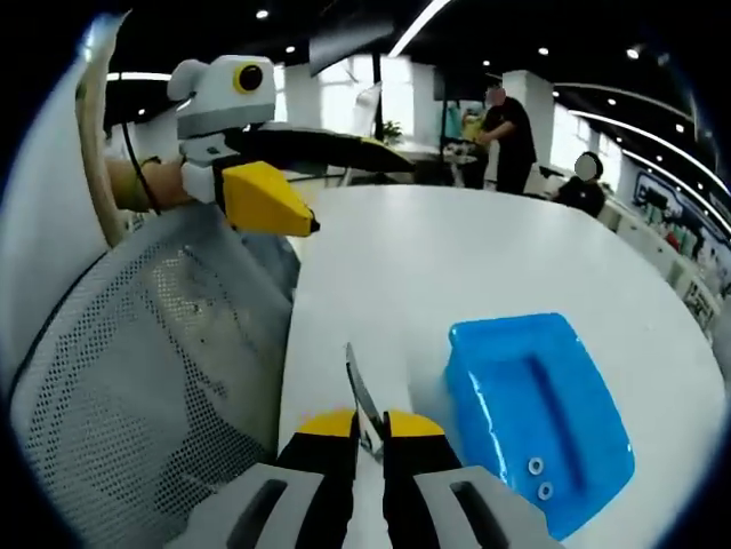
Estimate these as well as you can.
Question: Would the point at column 248, row 289 be farther from the viewpoint than the point at column 292, row 120? (yes/no)
Answer: no

Question: Could you figure out which of the point at column 446, row 416 and the point at column 495, row 238 is farther away?
Answer: the point at column 495, row 238

Question: From the camera, how far is the point at column 375, row 283? Round it.
Answer: 30 centimeters

